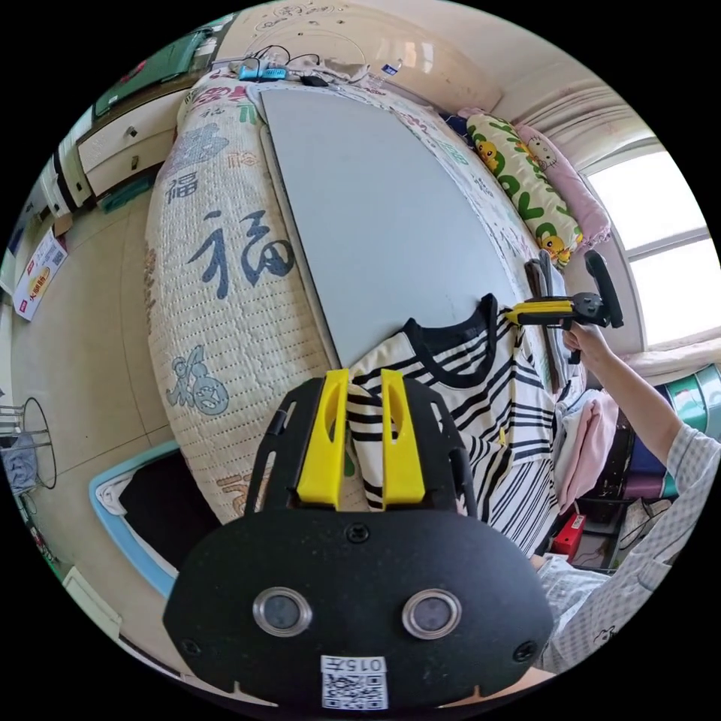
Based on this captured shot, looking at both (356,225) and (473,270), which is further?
(473,270)

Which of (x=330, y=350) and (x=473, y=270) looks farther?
(x=473, y=270)

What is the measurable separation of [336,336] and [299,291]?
78 mm

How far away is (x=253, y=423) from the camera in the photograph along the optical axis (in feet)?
0.70

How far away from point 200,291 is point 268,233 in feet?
0.40

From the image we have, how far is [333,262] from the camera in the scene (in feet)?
0.84

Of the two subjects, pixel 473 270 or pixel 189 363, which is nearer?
pixel 189 363

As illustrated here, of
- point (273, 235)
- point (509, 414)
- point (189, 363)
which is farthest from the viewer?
point (509, 414)

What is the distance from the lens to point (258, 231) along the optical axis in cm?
23.4

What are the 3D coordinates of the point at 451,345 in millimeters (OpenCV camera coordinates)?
(133, -38, 309)

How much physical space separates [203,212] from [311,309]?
23.6cm

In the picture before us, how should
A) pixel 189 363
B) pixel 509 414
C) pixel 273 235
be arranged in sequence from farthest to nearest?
pixel 509 414 → pixel 273 235 → pixel 189 363

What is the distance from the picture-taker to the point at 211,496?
7.29 inches

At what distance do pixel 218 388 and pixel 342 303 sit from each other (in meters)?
0.18

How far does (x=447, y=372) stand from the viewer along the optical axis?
299 mm

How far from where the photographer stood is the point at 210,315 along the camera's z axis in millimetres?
205

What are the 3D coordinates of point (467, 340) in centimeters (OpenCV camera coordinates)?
(17.1, -4.9, 32.6)

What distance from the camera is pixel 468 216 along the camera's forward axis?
0.47m

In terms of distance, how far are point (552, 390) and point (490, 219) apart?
0.66 metres

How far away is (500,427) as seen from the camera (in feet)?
1.16

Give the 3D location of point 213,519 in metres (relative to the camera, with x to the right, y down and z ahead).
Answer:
(-0.191, 0.188, 0.182)

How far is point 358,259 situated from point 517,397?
0.42 meters

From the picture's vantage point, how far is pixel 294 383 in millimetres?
225
